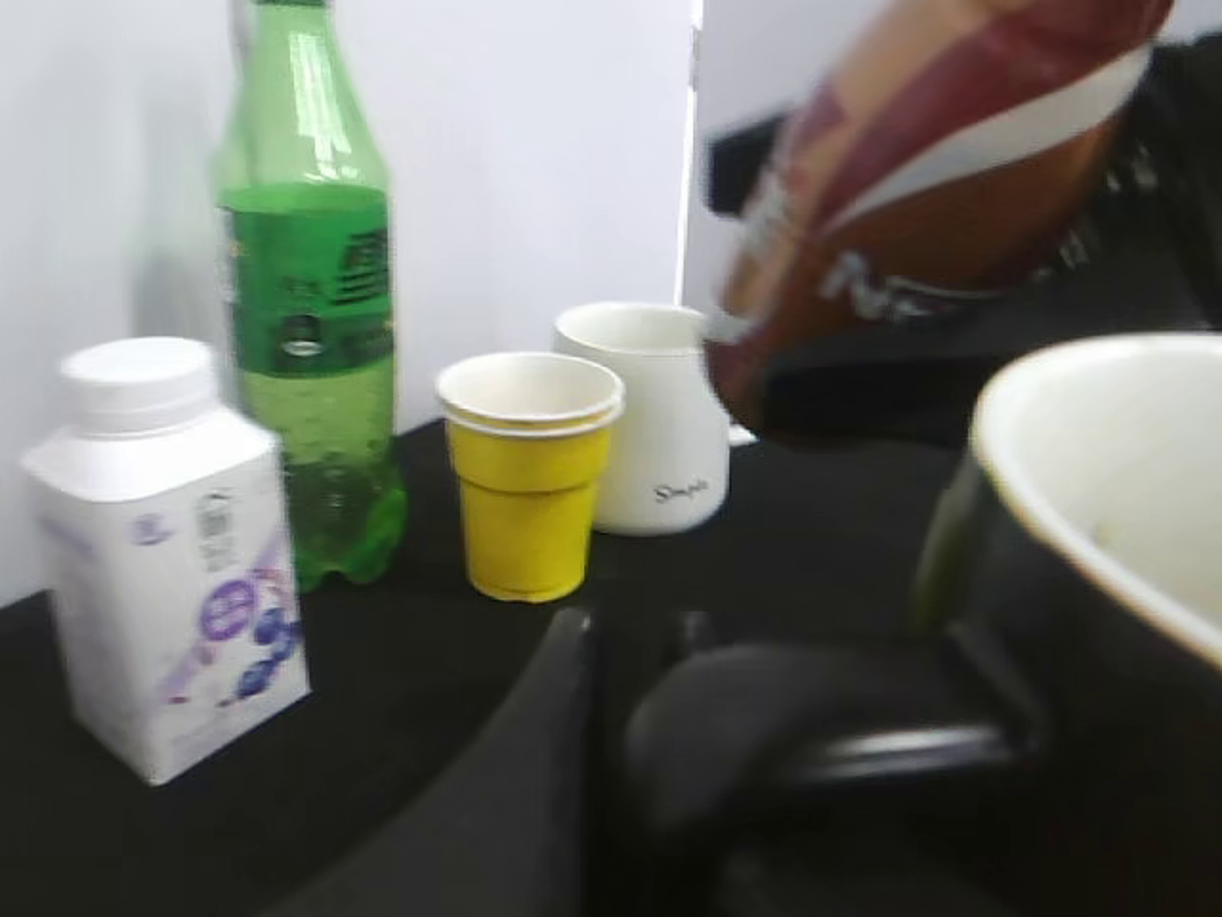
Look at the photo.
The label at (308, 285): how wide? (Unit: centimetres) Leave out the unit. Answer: 5
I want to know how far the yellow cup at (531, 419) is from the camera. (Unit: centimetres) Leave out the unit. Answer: 34
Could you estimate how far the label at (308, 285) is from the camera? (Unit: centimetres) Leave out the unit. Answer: 33
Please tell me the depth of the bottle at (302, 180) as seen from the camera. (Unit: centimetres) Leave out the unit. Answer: 32
